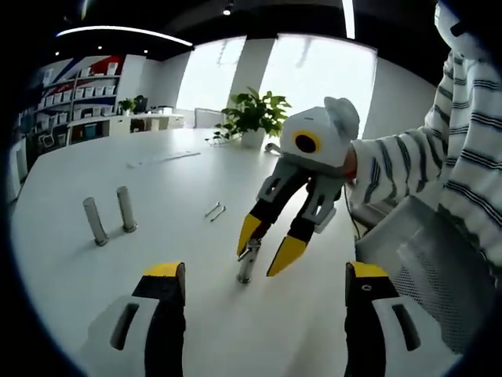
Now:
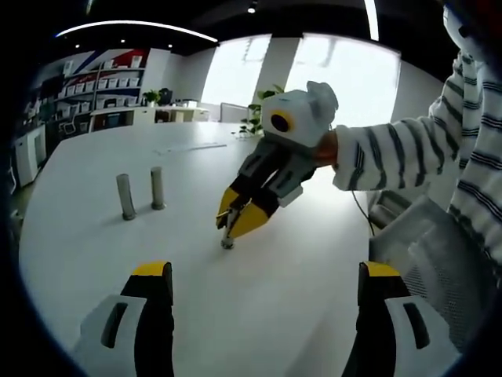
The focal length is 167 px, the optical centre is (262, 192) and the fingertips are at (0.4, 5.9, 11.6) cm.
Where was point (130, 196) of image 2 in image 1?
[99, 221]
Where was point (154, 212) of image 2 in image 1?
[126, 235]
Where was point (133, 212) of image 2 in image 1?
[105, 237]
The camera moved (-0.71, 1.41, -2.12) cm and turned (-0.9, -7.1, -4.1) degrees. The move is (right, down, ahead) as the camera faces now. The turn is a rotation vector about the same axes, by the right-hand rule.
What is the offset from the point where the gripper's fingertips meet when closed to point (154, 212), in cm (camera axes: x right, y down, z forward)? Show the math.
Match in image 1: (126, 235)
Lens distortion: too large to triangulate
Estimated depth ≈ 21.7 cm
Right of the camera ≈ -16.5 cm
Down from the camera ≈ 3.1 cm
From the fingertips = (right, down, depth) - fingertips = (-16.5, 3.1, 21.7) - (0.4, 5.9, 11.6) = (-16.9, -2.8, 10.1) cm
Between the fingers? no
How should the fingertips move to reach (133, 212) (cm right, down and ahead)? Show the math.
Match in image 1: (105, 237)
Lens distortion: too large to triangulate
Estimated depth ≈ 19.1 cm
Right of the camera ≈ -18.9 cm
Down from the camera ≈ 2.9 cm
From the fingertips = (right, down, depth) - fingertips = (-18.9, 2.9, 19.1) - (0.4, 5.9, 11.6) = (-19.3, -3.0, 7.5) cm
Between the fingers? no
